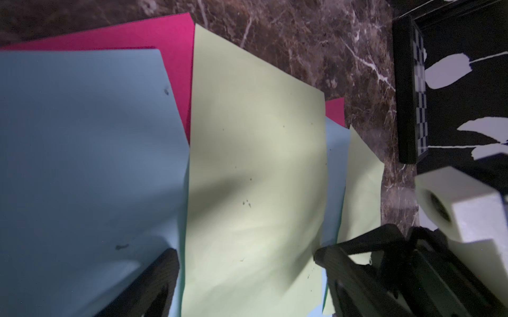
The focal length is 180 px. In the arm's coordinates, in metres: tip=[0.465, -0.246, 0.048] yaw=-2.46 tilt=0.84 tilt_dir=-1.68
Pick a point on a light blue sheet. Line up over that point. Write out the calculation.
Light blue sheet: pixel (82, 150)
Where the gripper would land: (225, 240)
Offset right in the image ~ -0.071 m
Offset up in the image ~ 0.050 m
Image right, in the arm's axes = (cos(yaw), sin(yaw)) = (cos(-2.46), sin(-2.46)) = (-0.777, -0.630)
Image up, in the arm's axes = (-sin(yaw), cos(yaw)) = (0.630, -0.777)
Move = offset right * image right + offset up * image up = -0.071 * (-0.777, -0.630) + 0.050 * (0.630, -0.777) = (0.087, 0.006) m
Target = tip + move = (0.465, -0.246) + (0.087, 0.006) = (0.552, -0.240) m
Length of the move = sqrt(0.087**2 + 0.006**2) = 0.087 m
Lined up before the move (within 0.02 m)? 0.087 >= 0.02, so no
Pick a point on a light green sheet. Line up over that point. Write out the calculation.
Light green sheet: pixel (255, 137)
Where the gripper would land: (225, 240)
Offset right in the image ~ 0.021 m
Offset up in the image ~ 0.064 m
Image right, in the arm's axes = (cos(yaw), sin(yaw)) = (cos(-2.46), sin(-2.46)) = (-0.777, -0.630)
Image up, in the arm's axes = (-sin(yaw), cos(yaw)) = (0.630, -0.777)
Move = offset right * image right + offset up * image up = 0.021 * (-0.777, -0.630) + 0.064 * (0.630, -0.777) = (0.024, -0.063) m
Target = tip + move = (0.465, -0.246) + (0.024, -0.063) = (0.489, -0.309) m
Length of the move = sqrt(0.024**2 + (-0.063)**2) = 0.067 m
Lined up before the move (within 0.02 m)? 0.067 >= 0.02, so no
